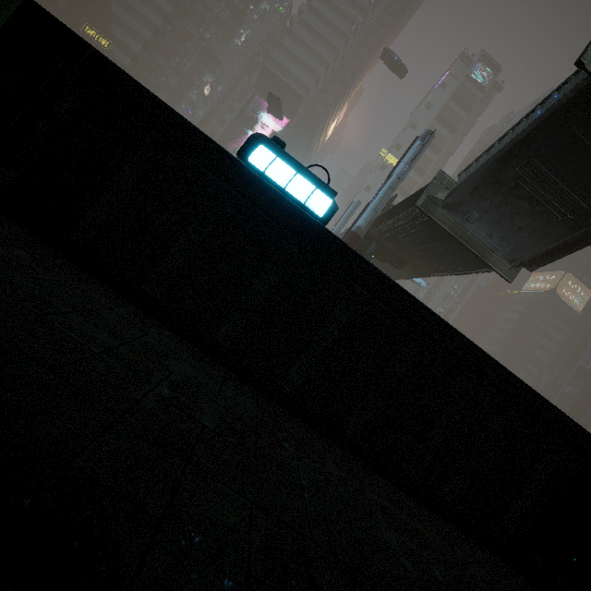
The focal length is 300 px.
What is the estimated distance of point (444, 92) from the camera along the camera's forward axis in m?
67.8

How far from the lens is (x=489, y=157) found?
11.3 metres

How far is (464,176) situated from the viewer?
12.4 metres

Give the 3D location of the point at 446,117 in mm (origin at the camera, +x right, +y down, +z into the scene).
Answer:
(33307, -39214, 65188)

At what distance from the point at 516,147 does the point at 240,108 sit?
56477mm

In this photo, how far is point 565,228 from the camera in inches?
436

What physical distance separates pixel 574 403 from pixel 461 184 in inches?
2963

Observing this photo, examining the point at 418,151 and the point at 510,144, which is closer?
the point at 510,144

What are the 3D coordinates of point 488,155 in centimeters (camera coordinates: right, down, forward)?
(758, -551, 1163)

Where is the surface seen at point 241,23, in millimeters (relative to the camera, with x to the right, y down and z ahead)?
(-10495, -52832, 57406)

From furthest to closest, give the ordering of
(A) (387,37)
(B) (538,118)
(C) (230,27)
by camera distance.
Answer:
(A) (387,37)
(C) (230,27)
(B) (538,118)

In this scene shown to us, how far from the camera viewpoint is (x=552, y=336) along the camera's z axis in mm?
66625

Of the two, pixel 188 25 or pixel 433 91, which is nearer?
pixel 188 25

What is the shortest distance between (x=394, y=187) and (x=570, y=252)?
944 cm

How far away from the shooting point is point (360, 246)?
61.9 feet

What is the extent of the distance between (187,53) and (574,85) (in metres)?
64.5

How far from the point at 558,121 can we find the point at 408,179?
61.1 meters

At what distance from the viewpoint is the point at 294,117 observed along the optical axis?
55.4m

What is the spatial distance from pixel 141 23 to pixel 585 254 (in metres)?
102

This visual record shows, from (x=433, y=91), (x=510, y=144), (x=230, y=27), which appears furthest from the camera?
(x=433, y=91)

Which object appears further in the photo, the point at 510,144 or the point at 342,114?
the point at 342,114

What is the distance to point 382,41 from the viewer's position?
60.5 m

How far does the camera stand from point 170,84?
54.8 meters
